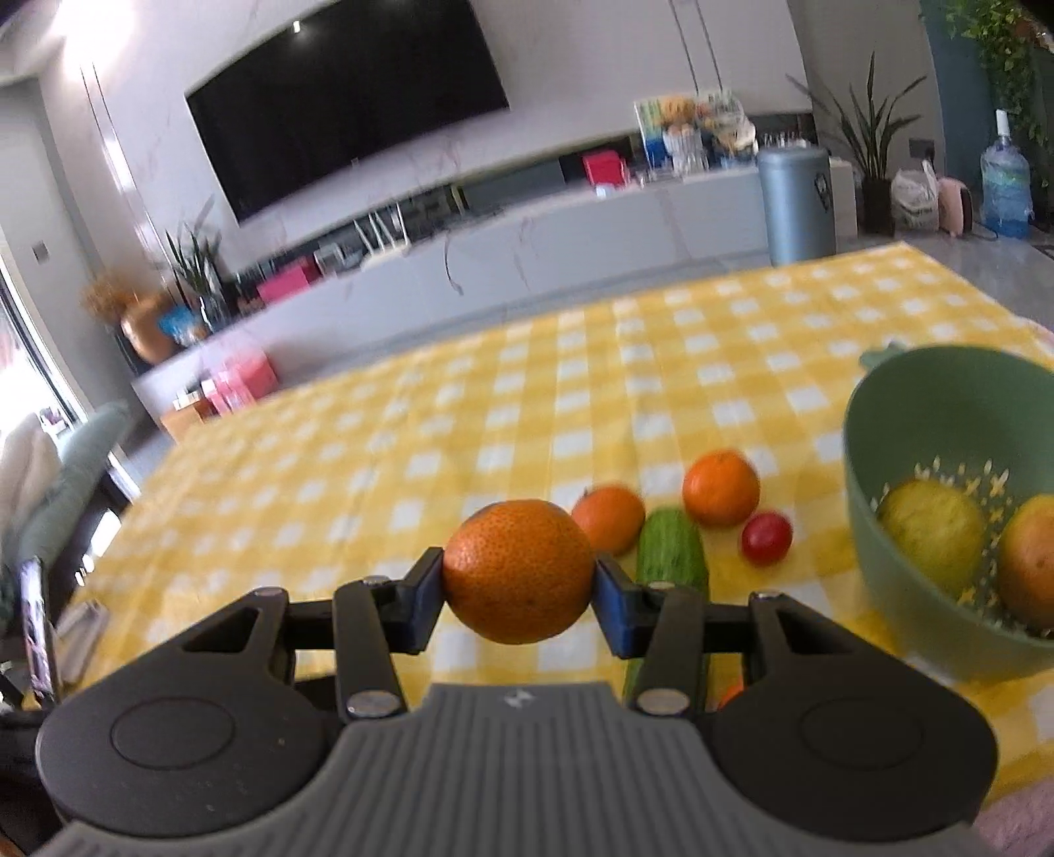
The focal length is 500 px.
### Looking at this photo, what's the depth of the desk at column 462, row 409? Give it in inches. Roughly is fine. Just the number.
18

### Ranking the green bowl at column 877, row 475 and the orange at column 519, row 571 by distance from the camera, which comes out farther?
green bowl

